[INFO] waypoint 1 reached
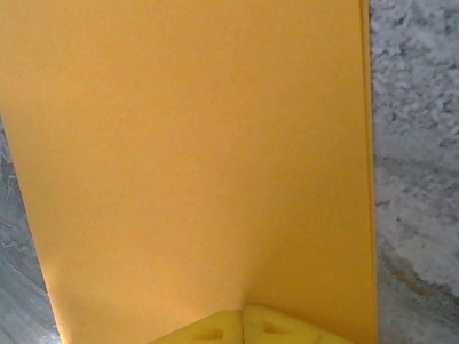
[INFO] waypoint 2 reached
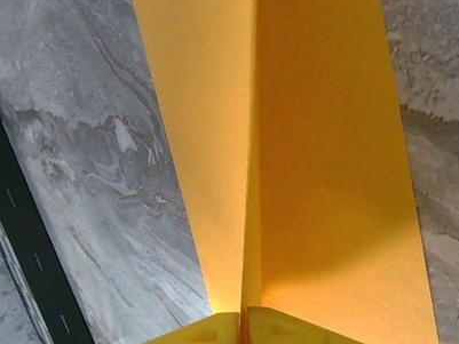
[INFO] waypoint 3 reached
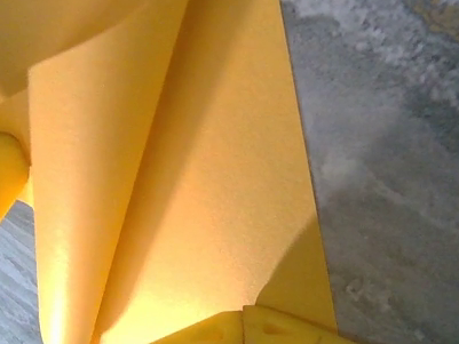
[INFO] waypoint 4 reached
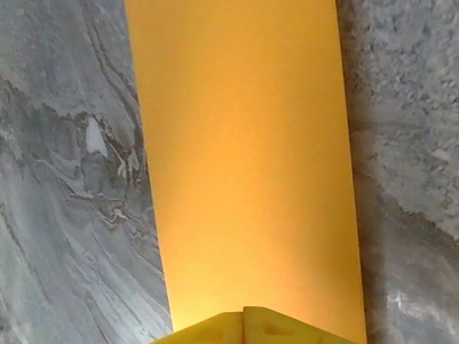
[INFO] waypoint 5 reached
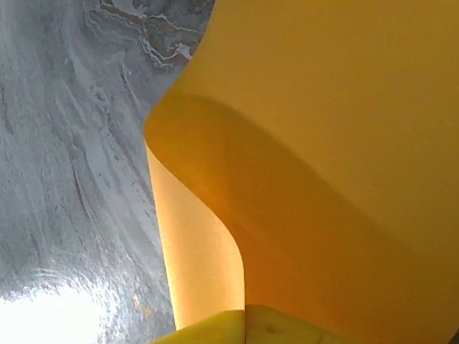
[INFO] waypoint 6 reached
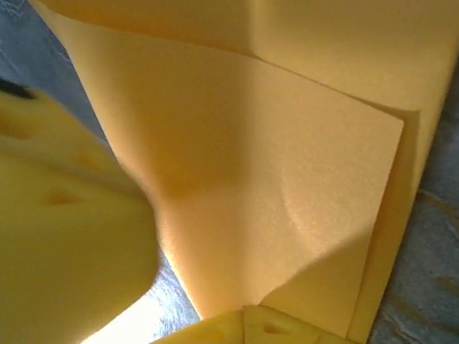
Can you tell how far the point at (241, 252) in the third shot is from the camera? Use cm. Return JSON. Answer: {"value_cm": 8.7}
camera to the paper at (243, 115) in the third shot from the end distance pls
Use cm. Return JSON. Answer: {"value_cm": 12.5}
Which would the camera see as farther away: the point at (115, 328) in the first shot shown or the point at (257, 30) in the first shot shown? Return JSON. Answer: {"value": "point at (115, 328) in the first shot shown"}
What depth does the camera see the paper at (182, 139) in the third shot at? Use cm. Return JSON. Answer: {"value_cm": 8.3}
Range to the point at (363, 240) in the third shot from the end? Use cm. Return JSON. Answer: {"value_cm": 10.5}
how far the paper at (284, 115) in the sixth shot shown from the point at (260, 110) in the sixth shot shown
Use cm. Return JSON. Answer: {"value_cm": 0.5}
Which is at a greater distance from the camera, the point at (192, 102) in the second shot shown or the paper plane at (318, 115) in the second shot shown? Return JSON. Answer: {"value": "point at (192, 102) in the second shot shown"}
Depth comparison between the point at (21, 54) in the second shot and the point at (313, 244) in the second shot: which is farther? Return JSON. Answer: {"value": "point at (21, 54) in the second shot"}
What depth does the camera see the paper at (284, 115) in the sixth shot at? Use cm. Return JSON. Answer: {"value_cm": 7.1}
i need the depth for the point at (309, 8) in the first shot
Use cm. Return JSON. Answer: {"value_cm": 6.7}
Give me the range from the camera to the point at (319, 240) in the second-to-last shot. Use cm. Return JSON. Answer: {"value_cm": 10.7}
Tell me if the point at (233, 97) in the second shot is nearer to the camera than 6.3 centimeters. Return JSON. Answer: {"value": false}
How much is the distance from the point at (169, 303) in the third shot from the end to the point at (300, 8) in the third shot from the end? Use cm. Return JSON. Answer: {"value_cm": 12.6}
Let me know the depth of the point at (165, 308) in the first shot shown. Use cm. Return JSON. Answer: {"value_cm": 10.7}
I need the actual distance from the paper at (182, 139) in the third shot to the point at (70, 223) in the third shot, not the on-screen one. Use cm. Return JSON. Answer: {"value_cm": 3.2}
